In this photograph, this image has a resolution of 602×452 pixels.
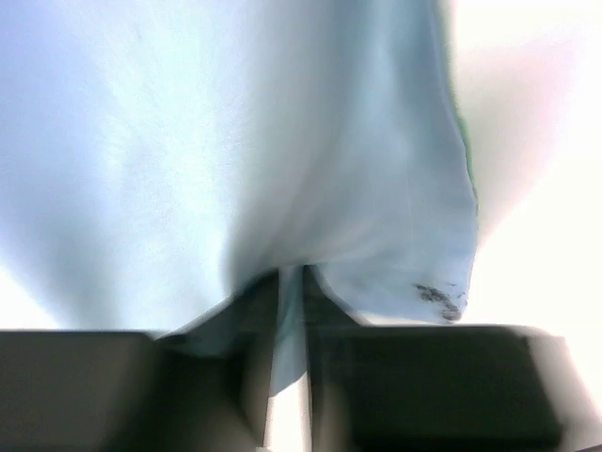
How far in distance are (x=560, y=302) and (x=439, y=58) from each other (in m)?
0.12

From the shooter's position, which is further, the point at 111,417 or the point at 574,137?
the point at 574,137

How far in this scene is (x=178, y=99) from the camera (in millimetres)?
131

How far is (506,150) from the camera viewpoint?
0.14m

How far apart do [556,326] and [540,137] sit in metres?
0.09

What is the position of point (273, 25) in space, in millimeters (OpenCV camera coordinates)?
(-10, -66, 117)

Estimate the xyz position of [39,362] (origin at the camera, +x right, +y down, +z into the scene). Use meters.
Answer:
(-0.023, 0.012, 0.032)

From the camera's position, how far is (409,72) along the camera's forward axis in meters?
0.12

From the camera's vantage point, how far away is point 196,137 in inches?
5.36

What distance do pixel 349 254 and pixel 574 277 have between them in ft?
0.31

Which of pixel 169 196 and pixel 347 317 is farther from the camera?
pixel 169 196

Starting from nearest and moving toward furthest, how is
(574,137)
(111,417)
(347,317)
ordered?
(111,417) < (347,317) < (574,137)

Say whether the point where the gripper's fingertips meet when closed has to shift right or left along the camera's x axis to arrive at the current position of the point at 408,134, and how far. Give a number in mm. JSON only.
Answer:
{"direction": "right", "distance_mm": 44}

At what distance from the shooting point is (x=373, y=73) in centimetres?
12.4

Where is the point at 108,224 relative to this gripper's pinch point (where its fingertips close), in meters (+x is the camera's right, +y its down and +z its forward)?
(-0.080, -0.019, 0.011)

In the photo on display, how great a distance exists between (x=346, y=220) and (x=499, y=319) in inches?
3.71

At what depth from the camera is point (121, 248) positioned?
165mm

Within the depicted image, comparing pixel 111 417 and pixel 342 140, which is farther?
pixel 342 140

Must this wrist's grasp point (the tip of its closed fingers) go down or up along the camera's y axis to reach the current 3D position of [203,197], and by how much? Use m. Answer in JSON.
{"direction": "up", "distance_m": 0.030}

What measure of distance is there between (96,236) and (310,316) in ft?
0.40

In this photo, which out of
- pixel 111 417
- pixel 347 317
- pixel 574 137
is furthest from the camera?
pixel 574 137

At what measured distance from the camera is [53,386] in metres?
0.03

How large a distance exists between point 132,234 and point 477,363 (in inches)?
6.25

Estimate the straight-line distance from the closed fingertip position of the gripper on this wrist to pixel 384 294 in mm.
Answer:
44

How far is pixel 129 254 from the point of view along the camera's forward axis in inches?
6.52

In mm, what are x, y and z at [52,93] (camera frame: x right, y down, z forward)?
(-93, -51, 135)

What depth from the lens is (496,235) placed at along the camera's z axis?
0.16 meters
